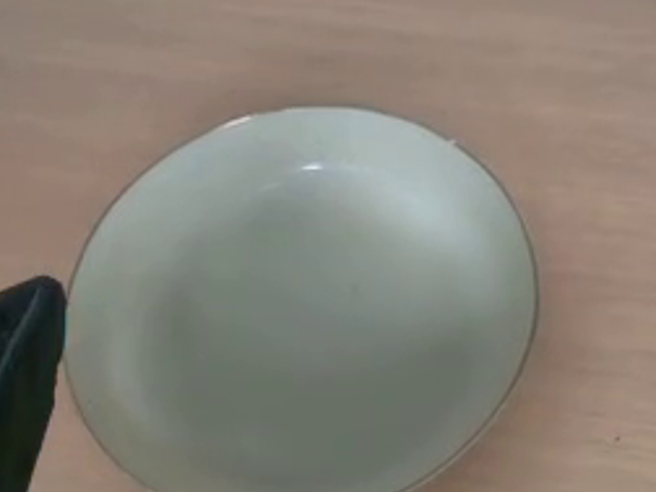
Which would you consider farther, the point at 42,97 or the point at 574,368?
the point at 42,97

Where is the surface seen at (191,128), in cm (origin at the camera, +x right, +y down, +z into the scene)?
(-5.6, -4.7, 35.2)

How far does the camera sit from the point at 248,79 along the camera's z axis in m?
0.360

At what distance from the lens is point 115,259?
290mm

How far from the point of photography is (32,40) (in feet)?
1.297

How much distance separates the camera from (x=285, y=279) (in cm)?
29.8

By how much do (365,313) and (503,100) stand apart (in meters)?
0.107

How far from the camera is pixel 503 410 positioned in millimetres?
259

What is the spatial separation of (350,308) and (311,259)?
24mm

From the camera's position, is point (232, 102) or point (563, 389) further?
point (232, 102)

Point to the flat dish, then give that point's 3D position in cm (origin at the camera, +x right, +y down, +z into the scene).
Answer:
(292, 318), at (-1.2, 2.5, 29.0)

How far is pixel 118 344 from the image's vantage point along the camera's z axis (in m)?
0.275

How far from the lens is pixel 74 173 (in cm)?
35.1

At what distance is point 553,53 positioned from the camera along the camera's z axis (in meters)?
0.341

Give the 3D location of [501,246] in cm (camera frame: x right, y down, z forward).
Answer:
(5.6, 0.0, 27.5)

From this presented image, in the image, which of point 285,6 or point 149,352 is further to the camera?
point 285,6

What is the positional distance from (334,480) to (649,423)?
94mm

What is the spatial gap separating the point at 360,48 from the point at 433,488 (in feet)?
0.628
